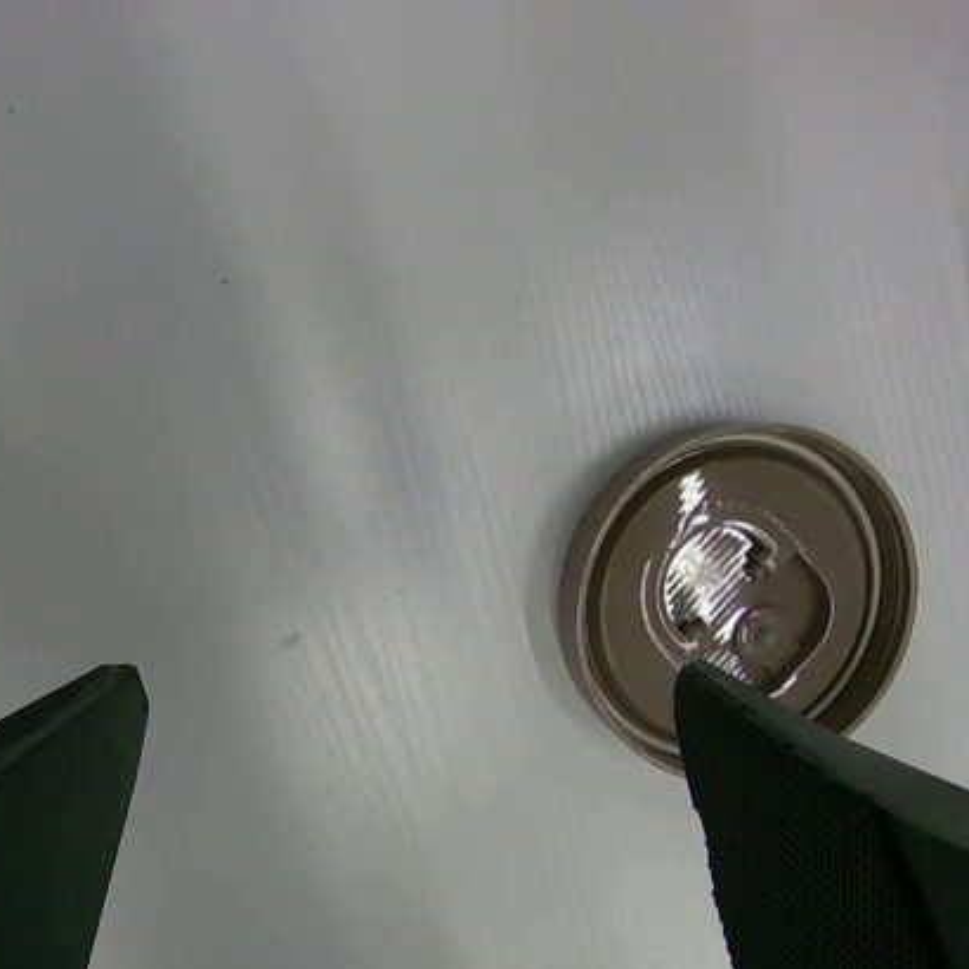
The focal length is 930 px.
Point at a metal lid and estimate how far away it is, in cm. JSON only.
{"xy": [748, 554], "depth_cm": 29.6}
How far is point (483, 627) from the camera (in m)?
0.29
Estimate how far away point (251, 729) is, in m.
0.28
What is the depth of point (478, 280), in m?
0.27
